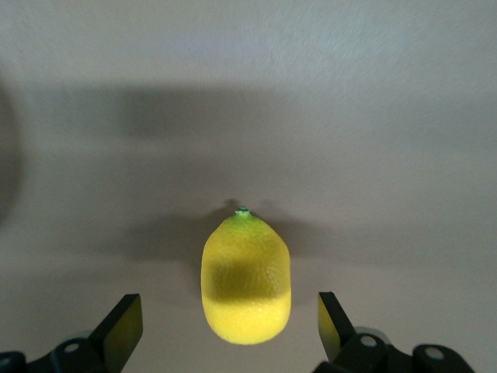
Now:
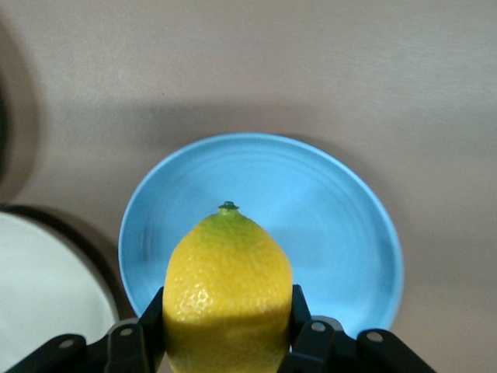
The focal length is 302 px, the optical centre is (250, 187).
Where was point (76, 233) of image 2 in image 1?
out of view
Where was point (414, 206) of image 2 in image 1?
out of view
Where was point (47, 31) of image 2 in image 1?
out of view
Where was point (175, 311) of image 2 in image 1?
moved
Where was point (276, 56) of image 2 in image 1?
out of view
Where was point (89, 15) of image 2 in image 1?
out of view
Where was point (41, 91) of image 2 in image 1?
out of view
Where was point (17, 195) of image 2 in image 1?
out of view
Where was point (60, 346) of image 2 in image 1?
on the gripper
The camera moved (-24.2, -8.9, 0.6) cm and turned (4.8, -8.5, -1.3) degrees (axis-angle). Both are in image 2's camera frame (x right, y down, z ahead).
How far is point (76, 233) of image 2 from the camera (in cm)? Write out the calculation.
In image 1: out of view, so can't triangulate
Estimated depth ≈ 25.0 cm
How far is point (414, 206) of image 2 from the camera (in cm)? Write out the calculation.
In image 1: out of view, so can't triangulate
Estimated depth ≈ 20.1 cm
